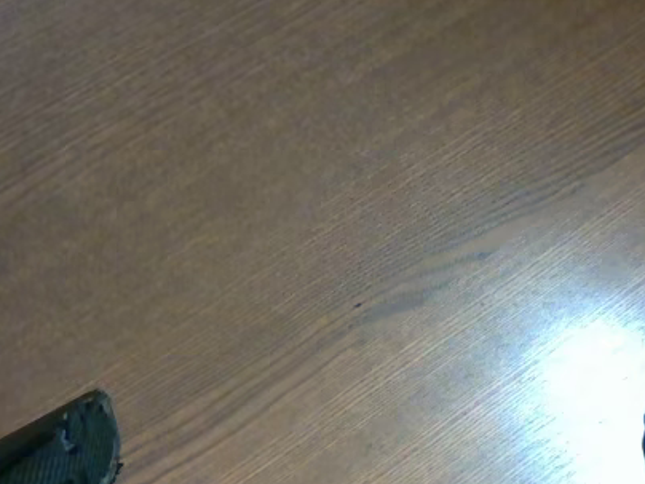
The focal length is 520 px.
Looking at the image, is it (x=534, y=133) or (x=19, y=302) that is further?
(x=534, y=133)

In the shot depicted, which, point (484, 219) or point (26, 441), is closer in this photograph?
point (26, 441)

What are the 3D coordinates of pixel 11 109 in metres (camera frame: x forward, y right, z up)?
(0.297, -0.170, 0.073)

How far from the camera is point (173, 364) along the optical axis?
0.302 metres

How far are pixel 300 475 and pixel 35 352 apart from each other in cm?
16.3

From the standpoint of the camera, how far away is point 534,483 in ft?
1.043

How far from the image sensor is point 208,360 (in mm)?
304

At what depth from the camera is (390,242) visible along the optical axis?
0.312m

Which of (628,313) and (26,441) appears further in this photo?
(628,313)

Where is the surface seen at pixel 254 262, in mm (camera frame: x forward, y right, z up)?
(306, -39, -12)

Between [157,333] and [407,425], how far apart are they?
6.17 inches

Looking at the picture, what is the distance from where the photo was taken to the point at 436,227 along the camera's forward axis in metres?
0.314

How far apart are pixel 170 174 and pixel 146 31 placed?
8.3cm

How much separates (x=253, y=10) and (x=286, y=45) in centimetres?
2.8

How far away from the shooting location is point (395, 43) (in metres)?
0.313

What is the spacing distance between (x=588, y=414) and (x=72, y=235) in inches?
13.00

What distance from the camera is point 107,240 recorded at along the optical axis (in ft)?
0.984

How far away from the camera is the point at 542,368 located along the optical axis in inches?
12.54

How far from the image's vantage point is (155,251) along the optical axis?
0.989 feet

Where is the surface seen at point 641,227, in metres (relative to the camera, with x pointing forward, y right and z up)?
(0.324, 0.211, 0.009)

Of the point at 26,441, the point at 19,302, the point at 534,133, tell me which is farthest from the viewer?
the point at 534,133

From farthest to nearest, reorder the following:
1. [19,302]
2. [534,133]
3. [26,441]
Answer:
[534,133] > [19,302] > [26,441]

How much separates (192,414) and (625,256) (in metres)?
0.286
